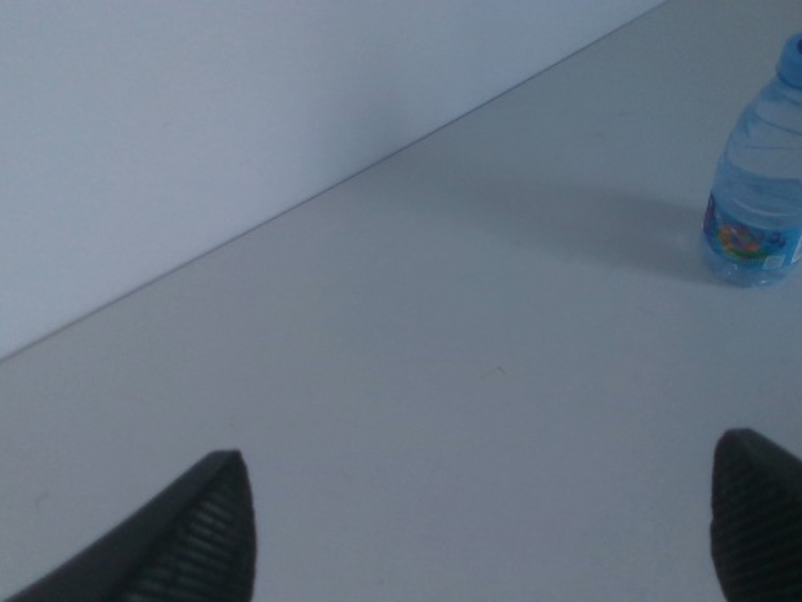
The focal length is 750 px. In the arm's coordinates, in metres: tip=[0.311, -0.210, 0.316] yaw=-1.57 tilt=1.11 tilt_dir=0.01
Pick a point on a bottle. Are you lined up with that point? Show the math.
Bottle: at (776, 168)
Going straight down, the gripper lands: below the image
Gap right in the image ≈ 0.164 m
Gap up in the image ≈ 0.274 m
Image right, in the arm's axes = (cos(yaw), sin(yaw)) = (cos(-1.57), sin(-1.57)) = (0.001, -1.000)
Image up, in the arm's axes = (-sin(yaw), cos(yaw)) = (1.000, 0.001)
Move = gap right × image right + gap up × image up = 0.164 × (0.001, -1.000) + 0.274 × (1.000, 0.001) = (0.274, -0.164) m
Goal = tip + move = (0.311, -0.210) + (0.274, -0.164) = (0.585, -0.374) m
Distance to move = √(0.274² + (-0.164)²) = 0.319 m
Lined up (within 0.02 m)? 0.319 ≥ 0.02, so no
